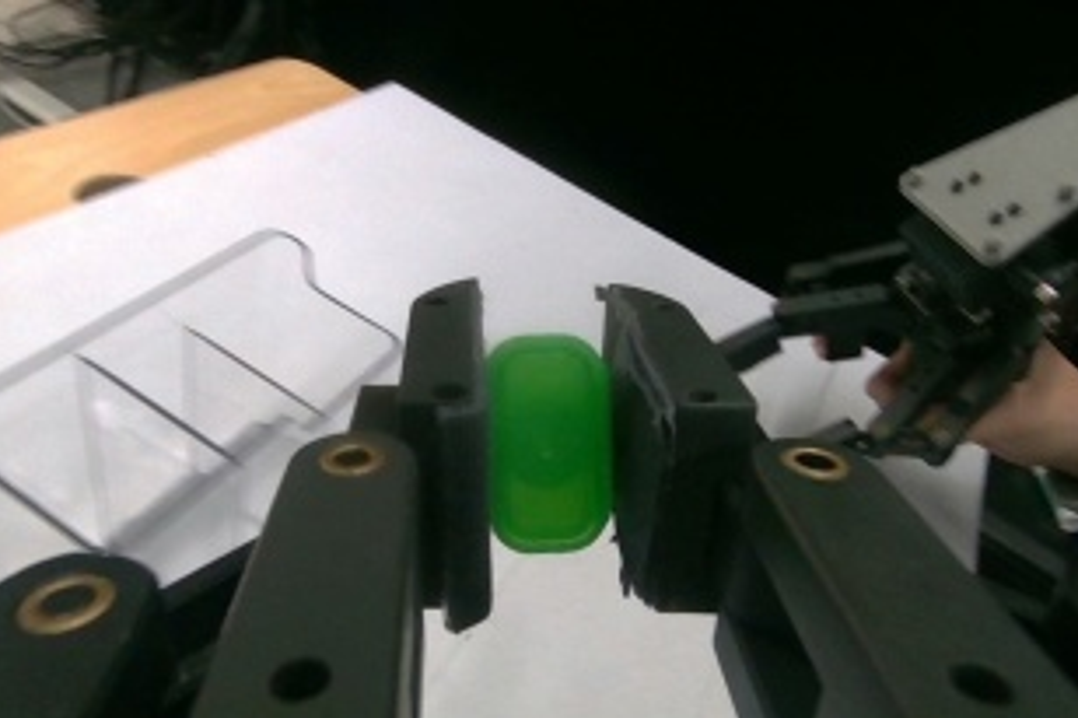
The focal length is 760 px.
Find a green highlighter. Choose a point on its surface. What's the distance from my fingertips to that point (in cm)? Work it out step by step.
Where the fingertips would meet: at (523, 387), depth ≈ 10.8 cm
Green highlighter: at (547, 376), depth ≈ 9.8 cm
Ahead = object depth - fingertip depth = 9.8 - 10.8 = -1.0 cm
Right of the fingertips ≈ 0.3 cm
Down from the fingertips ≈ -0.1 cm
Distance = √(ahead² + right² + down²) = √((-1.0)² + 0.3² + (-0.1)²) = 1.0 cm
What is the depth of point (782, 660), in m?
0.08
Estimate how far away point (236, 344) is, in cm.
32.7
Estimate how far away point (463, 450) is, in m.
0.08
